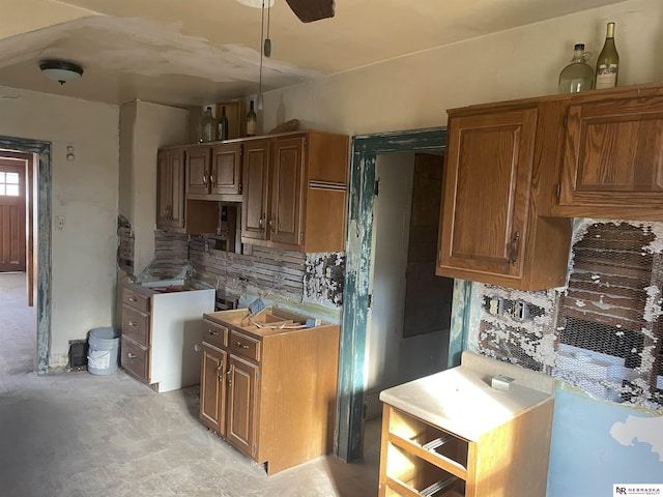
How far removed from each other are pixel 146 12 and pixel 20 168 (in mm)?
8797

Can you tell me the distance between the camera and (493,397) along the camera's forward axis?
6.79 ft

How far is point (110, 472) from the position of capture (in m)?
2.80

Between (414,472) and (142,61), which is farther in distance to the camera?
(142,61)

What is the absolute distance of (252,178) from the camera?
3195mm

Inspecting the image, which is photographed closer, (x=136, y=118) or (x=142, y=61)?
(x=142, y=61)

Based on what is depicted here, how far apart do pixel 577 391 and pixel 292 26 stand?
2.02m

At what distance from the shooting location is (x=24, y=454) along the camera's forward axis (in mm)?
2949

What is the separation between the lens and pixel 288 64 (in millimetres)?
2889

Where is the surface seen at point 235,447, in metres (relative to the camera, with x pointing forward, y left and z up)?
(3.12, 0.61, -1.26)

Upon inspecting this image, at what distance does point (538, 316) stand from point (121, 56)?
268 cm

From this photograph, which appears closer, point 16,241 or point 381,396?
point 381,396

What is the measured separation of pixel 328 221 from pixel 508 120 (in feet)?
4.25

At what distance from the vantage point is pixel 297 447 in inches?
118

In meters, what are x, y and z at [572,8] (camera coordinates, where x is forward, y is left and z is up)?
(1.97, -0.96, 0.96)

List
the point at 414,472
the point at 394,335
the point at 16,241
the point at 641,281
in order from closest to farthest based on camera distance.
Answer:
the point at 641,281, the point at 414,472, the point at 394,335, the point at 16,241

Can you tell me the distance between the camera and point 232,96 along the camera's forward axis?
381cm

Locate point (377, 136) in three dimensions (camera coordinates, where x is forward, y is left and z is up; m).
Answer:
(2.80, -0.26, 0.64)

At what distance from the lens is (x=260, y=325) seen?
3.06 meters

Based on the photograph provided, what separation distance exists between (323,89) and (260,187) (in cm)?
74

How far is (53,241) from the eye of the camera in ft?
13.7

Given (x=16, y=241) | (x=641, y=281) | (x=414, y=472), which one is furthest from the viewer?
(x=16, y=241)

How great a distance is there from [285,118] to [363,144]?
796 mm
